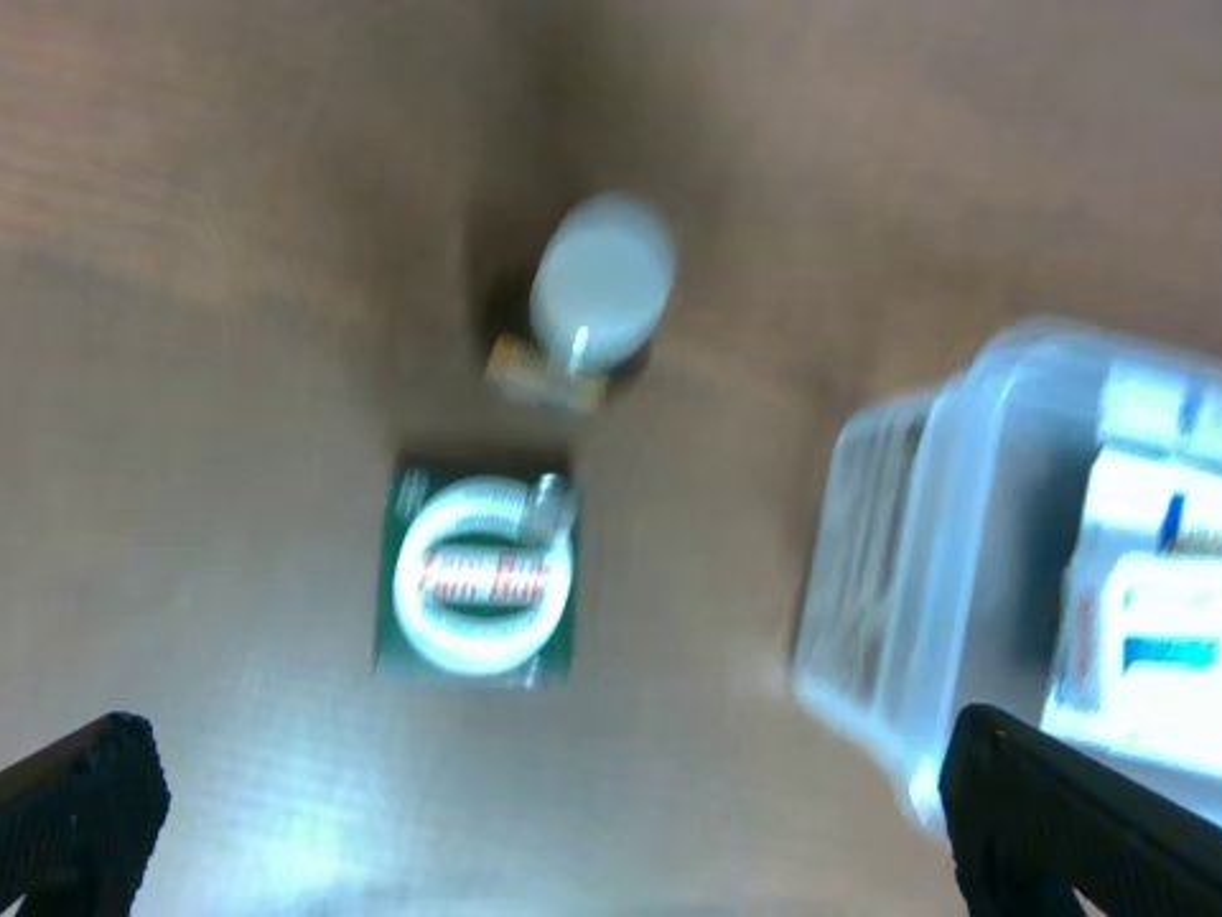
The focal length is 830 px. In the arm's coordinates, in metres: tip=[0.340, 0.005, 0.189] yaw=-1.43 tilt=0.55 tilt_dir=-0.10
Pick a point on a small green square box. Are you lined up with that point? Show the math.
Small green square box: at (479, 559)
Going straight down, the gripper lands at: (448, 608)
Error right in the picture ~ 0.009 m
Error up in the picture ~ 0.016 m
Picture right, in the arm's axes = (cos(yaw), sin(yaw)) = (cos(-1.43), sin(-1.43)) = (0.140, -0.990)
Picture up, in the arm's axes = (-sin(yaw), cos(yaw)) = (0.990, 0.140)
Move = error right * picture right + error up * picture up = 0.009 * (0.140, -0.990) + 0.016 * (0.990, 0.140) = (0.017, -0.007) m
Target = tip + move = (0.340, 0.005) + (0.017, -0.007) = (0.357, -0.002) m
Distance to move = sqrt(0.017**2 + (-0.007)**2) = 0.018 m
Lined up (within 0.02 m)? 0.018 < 0.02, so yes
